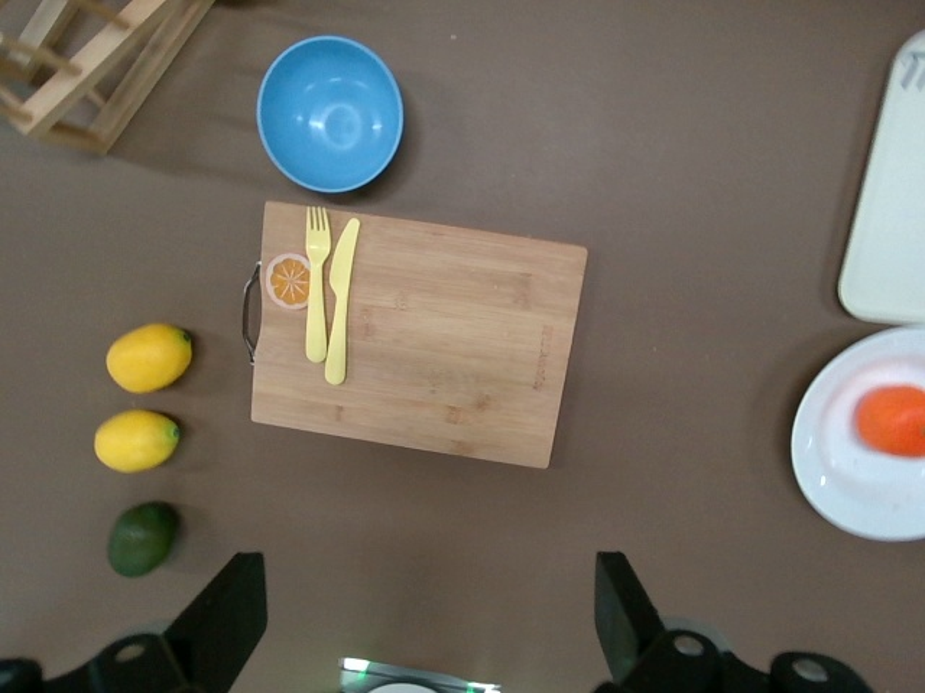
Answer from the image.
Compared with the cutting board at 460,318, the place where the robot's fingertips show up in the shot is lower.
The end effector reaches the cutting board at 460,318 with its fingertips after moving 0.3 centimetres to the right, 6.1 centimetres up and 41.8 centimetres forward.
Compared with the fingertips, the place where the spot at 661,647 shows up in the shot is lower.
